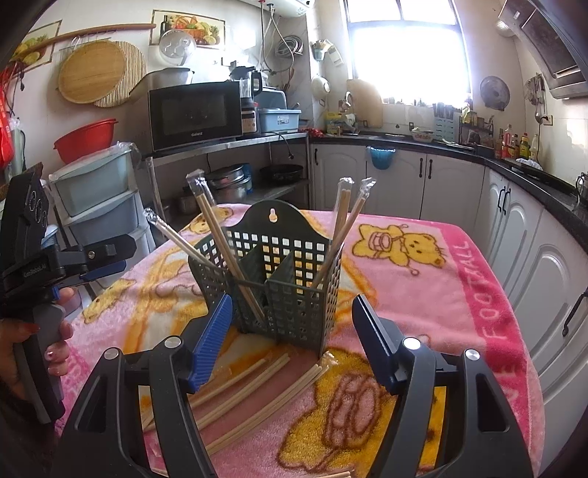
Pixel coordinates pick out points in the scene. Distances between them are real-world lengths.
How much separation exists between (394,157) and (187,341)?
1494 millimetres

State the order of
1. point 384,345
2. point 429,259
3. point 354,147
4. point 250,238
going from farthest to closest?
point 354,147, point 429,259, point 250,238, point 384,345

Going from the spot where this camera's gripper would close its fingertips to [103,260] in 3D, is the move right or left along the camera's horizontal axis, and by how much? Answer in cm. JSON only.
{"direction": "left", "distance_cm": 13.4}

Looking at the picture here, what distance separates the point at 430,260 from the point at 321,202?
1380 millimetres

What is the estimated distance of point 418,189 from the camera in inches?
49.90

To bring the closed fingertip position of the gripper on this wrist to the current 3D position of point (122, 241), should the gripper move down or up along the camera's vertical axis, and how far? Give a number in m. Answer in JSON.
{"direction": "up", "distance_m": 0.037}

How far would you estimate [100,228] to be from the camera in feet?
1.922

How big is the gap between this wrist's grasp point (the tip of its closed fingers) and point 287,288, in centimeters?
8.7

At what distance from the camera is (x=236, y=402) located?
19.3cm

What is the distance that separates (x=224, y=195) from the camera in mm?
1060

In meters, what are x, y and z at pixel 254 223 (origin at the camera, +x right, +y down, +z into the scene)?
(-0.048, -0.024, 0.286)

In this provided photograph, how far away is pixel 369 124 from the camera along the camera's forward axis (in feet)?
5.535

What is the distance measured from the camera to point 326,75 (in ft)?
5.461

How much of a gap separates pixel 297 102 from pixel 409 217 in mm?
1294

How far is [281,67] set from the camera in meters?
1.478

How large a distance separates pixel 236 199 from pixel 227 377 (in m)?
0.976

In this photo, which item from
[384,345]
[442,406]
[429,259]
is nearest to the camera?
[384,345]

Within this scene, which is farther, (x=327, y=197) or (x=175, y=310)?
(x=327, y=197)

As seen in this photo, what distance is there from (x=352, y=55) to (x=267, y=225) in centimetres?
221.7

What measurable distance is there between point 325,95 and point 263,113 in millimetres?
869

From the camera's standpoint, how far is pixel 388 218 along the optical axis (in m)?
0.587

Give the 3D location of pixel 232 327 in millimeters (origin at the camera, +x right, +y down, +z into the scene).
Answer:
(-84, 120, 296)

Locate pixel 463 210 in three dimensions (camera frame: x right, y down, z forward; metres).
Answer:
(1.108, -0.203, 1.134)

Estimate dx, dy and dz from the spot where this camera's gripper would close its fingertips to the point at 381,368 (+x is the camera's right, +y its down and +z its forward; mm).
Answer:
(34, 13, -56)

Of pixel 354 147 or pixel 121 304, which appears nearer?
pixel 121 304

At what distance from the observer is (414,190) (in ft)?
4.221

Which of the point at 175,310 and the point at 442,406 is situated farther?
the point at 175,310
